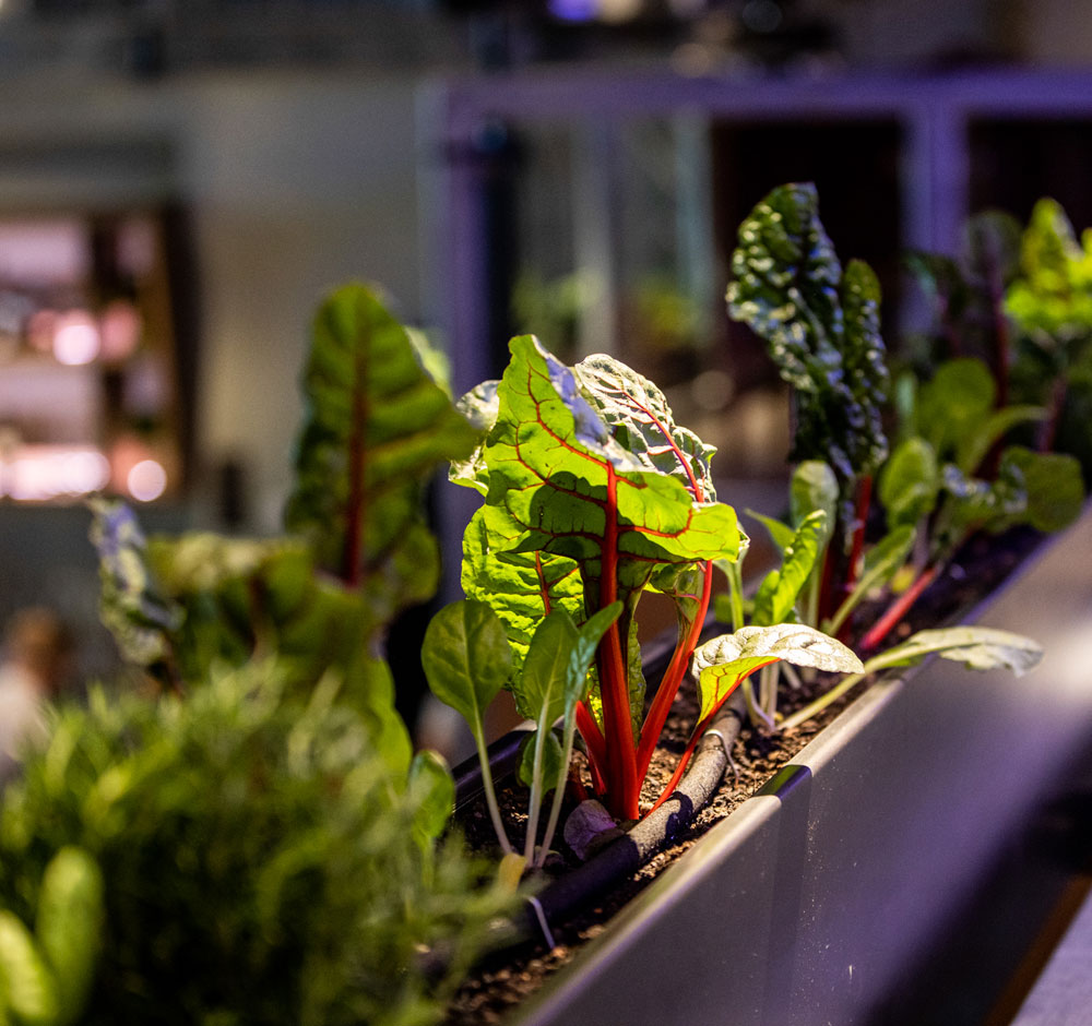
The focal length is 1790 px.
Prompt: Need to know the nearer one: the swiss chard plant at x=853, y=438 or the green chard leaf at x=586, y=497. Tell me briefly.
Response: The green chard leaf is the nearer one.

Prompt: Is it the white stem at x=558, y=788 or point x=237, y=810 that's closer to the camera? Tell me briefly.
Response: That's point x=237, y=810.

Prompt: Tell me how far into the scene the crinkled leaf at x=370, y=452 sits, measured from the camera. Give it in cm. Tell me briefly.
Response: It's roughly 63.0 centimetres from the lens.

Prompt: Quick one: depth of the black irrigation tubing, in cm? Tell me briefly.
Response: The black irrigation tubing sits about 70.2 centimetres away.

Prompt: From the camera, how far is point x=640, y=422, in cm? Tell me briefly.
Response: About 74.0 centimetres.

Prompt: Tell me how far into the scene point x=260, y=612 sits, measured from the camera. Give it in cm. Tell me briefly.
Response: It's 58.7 centimetres away.

Prompt: How far is point x=268, y=797 to the green chard leaf at x=586, y=497, in cm? Tell me briefly.
Response: roughly 22.0 centimetres

Prompt: Give the 3D distance separating the swiss chard plant at x=853, y=438 and the white stem at x=558, y=788. Give it in cm. Tell me briefly.
Response: Approximately 30.2 centimetres.

